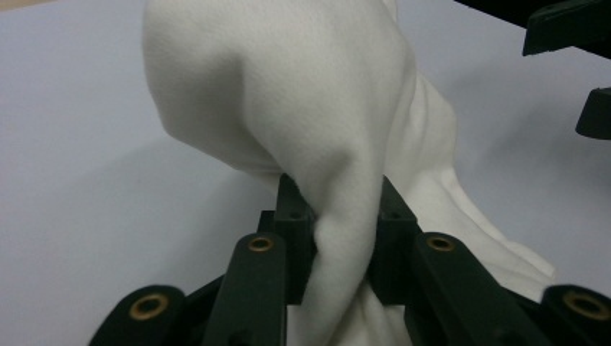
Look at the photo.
Operator: Which of the two, the spot at column 224, row 58 or the spot at column 177, row 227, is further from the camera?
Robot: the spot at column 177, row 227
Operator: Which one is closer to the lens, the spot at column 108, row 209 or the spot at column 304, row 300, in this image?
Robot: the spot at column 304, row 300
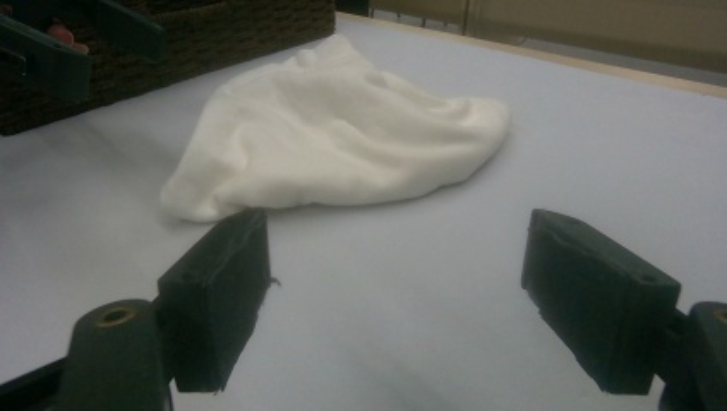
Operator: Which of the two, the spot at column 618, row 321 or the garment located at column 343, row 129, is further from the camera?
Robot: the garment located at column 343, row 129
Operator: Which one is closer to the lens, the spot at column 203, row 136 or the spot at column 552, row 281, in this image?
Robot: the spot at column 552, row 281
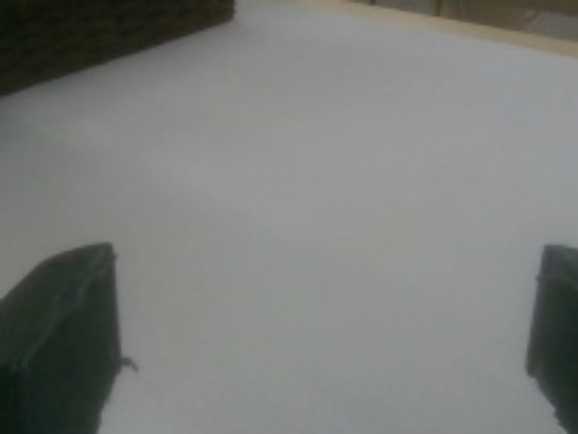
Operator: Which of the two, the spot at column 359, row 325 or the spot at column 472, row 209, is further from the camera?
Robot: the spot at column 472, row 209
Operator: Which one is closer to the lens, the spot at column 66, row 52 or the spot at column 328, row 173, in this image?
Robot: the spot at column 328, row 173
